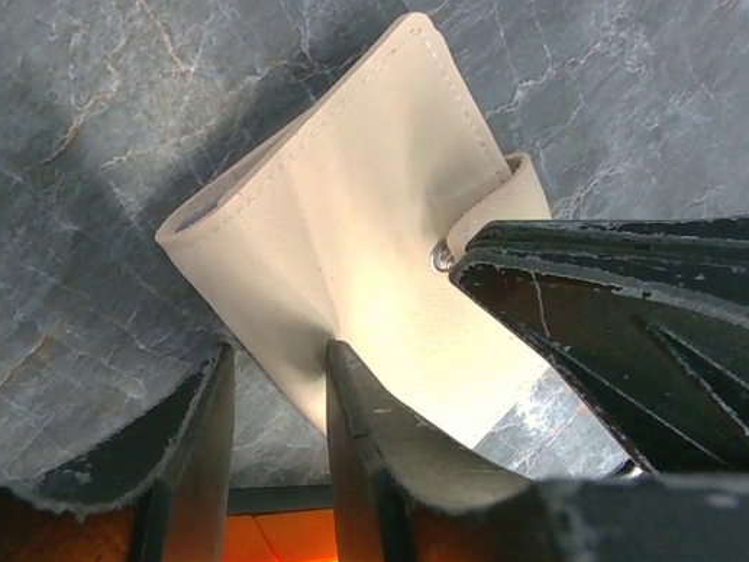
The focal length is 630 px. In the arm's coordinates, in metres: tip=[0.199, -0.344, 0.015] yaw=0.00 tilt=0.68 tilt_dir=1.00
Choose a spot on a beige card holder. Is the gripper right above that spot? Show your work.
Beige card holder: pixel (303, 239)
Going straight down, the gripper lands at: (277, 356)
Error right in the picture ≈ 0.002 m
Error up in the picture ≈ 0.032 m
Picture right, in the arm's axes = (cos(yaw), sin(yaw)) = (cos(0.00), sin(0.00)) = (1.000, 0.000)
Picture up, in the arm's axes = (-sin(yaw), cos(yaw)) = (0.000, 1.000)
Move = error right * picture right + error up * picture up = 0.002 * (1.000, 0.000) + 0.032 * (0.000, 1.000) = (0.002, 0.032) m
Goal = tip + move = (0.199, -0.344) + (0.002, 0.032) = (0.201, -0.312) m
Distance to move = sqrt(0.002^2 + 0.032^2) = 0.032 m
Lined up (within 0.02 m)? 0.032 >= 0.02, so no
